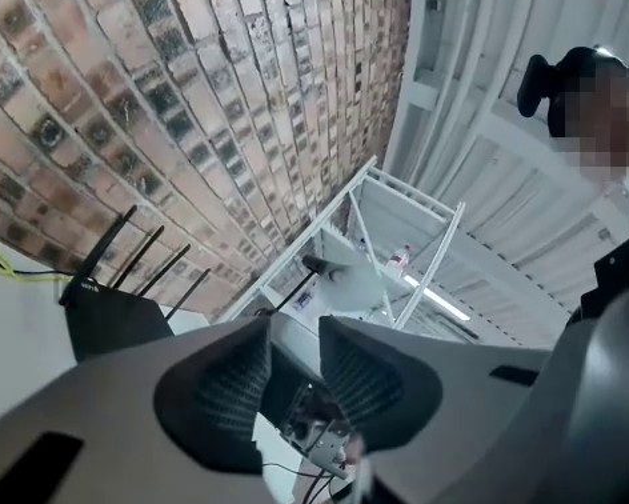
Figure out whether the router at (x=116, y=316) or the surface at (x=380, y=246) is nearer the camera. The router at (x=116, y=316)
Of the surface at (x=445, y=331) and the surface at (x=172, y=127), which has the smaller depth? The surface at (x=172, y=127)
Distance from the surface at (x=445, y=331) to the router at (x=116, y=316)? Round it. 5.82 m
How far does the surface at (x=423, y=232) lie from the point of view of this shot? Round it. 1.24 m
So is the surface at (x=171, y=204) further from the camera than 0.7 m, would you say? Write 1 for yes and 0 for no. 0
